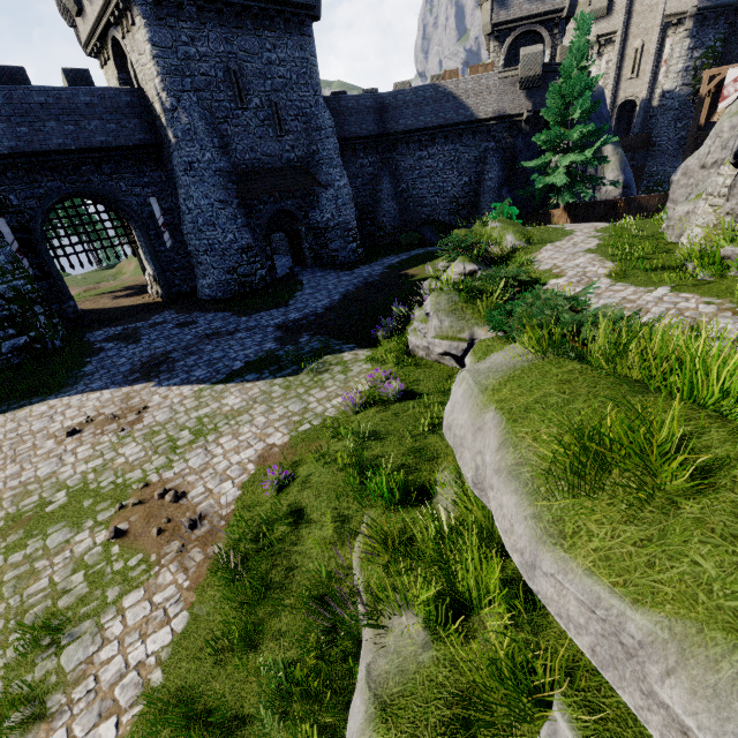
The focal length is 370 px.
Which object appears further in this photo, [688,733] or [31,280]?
[31,280]

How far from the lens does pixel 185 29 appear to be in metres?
18.1

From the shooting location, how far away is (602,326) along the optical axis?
4801 millimetres

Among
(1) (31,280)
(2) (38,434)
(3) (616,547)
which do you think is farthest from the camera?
(1) (31,280)

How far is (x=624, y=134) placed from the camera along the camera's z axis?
39.2m

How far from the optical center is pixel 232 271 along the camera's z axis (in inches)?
869

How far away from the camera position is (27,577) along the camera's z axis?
257 inches

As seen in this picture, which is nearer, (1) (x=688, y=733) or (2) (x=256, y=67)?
(1) (x=688, y=733)

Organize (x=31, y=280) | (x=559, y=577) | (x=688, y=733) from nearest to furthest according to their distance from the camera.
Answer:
(x=688, y=733) < (x=559, y=577) < (x=31, y=280)

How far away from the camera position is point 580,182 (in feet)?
78.8

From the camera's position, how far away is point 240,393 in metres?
11.3

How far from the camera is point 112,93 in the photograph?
19094 mm

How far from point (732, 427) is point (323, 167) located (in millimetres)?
26755

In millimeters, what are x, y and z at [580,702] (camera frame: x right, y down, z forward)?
(1628, 2569, 2840)

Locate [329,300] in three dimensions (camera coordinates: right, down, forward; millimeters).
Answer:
(-2080, -3588, 19297)

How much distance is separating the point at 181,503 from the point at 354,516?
3.85 metres

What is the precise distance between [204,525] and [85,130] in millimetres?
22276

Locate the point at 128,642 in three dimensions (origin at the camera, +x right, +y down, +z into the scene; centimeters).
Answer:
(-350, 399, 537)

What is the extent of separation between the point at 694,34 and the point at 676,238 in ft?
112

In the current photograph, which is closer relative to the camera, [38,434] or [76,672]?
[76,672]

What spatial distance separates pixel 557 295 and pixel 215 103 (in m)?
22.0

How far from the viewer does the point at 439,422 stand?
26.6ft

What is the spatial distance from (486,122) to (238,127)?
17095 millimetres
